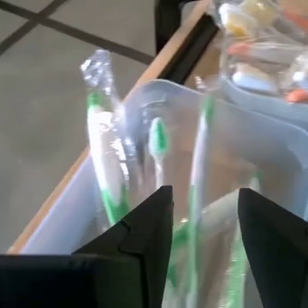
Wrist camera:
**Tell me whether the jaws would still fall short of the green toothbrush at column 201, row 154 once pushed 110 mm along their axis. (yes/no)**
No.

